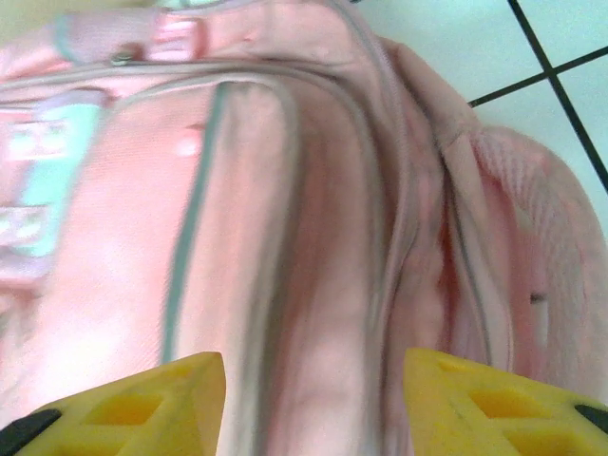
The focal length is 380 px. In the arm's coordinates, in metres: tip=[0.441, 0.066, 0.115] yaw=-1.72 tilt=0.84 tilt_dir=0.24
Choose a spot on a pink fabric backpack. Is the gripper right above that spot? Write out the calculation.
Pink fabric backpack: pixel (245, 180)
Where the gripper would land: (364, 361)
Error right in the picture ~ -0.044 m
Error up in the picture ~ 0.074 m
Picture right, in the arm's axes = (cos(yaw), sin(yaw)) = (cos(-1.72), sin(-1.72)) = (-0.149, -0.989)
Picture up, in the arm's axes = (-sin(yaw), cos(yaw)) = (0.989, -0.149)
Move = error right * picture right + error up * picture up = -0.044 * (-0.149, -0.989) + 0.074 * (0.989, -0.149) = (0.080, 0.032) m
New position = tip + move = (0.441, 0.066) + (0.080, 0.032) = (0.521, 0.098) m
Length of the move = sqrt(0.080**2 + 0.032**2) = 0.086 m
Lined up (within 0.02 m)? 0.086 >= 0.02, so no
